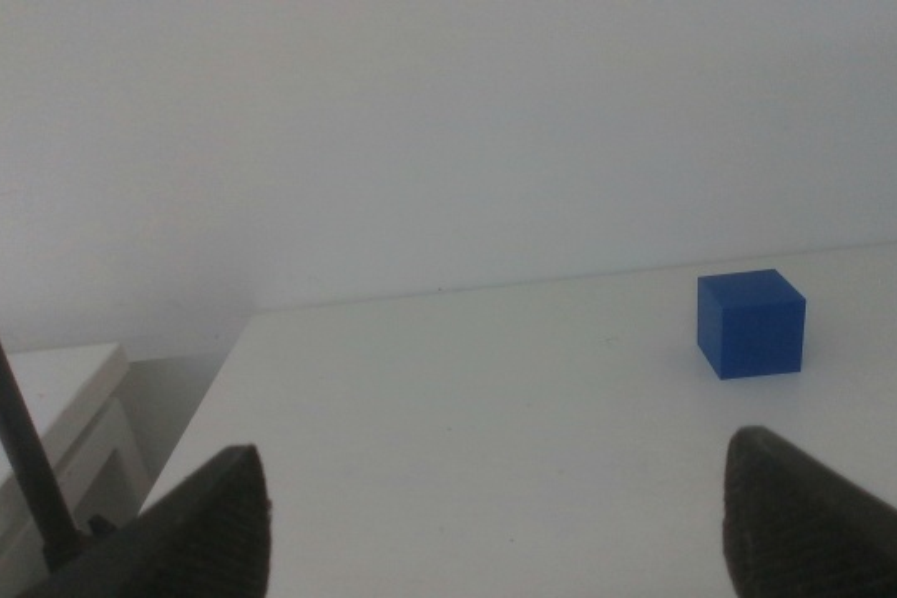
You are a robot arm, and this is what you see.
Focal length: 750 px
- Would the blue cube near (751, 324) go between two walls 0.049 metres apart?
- nope
